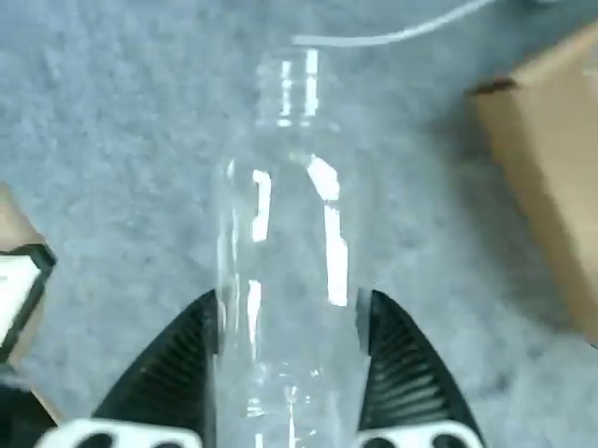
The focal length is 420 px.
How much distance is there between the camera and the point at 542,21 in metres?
0.184

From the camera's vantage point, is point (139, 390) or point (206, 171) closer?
point (139, 390)

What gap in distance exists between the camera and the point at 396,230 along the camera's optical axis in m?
0.204

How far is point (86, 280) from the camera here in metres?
0.203

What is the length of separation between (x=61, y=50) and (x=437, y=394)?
0.196 metres

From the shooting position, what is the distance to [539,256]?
0.210 metres

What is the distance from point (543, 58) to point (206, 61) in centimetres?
13.5

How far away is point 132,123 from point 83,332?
105 millimetres

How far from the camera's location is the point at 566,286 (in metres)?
0.204

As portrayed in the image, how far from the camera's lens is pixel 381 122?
0.192m

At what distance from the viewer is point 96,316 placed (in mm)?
207

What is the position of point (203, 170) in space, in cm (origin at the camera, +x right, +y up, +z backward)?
(-5.0, 2.5, -19.6)

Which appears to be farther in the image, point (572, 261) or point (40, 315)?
point (40, 315)

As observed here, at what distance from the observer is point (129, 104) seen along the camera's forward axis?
187 mm

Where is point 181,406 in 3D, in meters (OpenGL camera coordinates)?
(-0.026, -0.036, -0.084)

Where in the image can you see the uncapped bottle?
(291,215)

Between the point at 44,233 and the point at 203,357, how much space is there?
0.142 meters

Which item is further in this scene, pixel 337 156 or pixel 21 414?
pixel 21 414
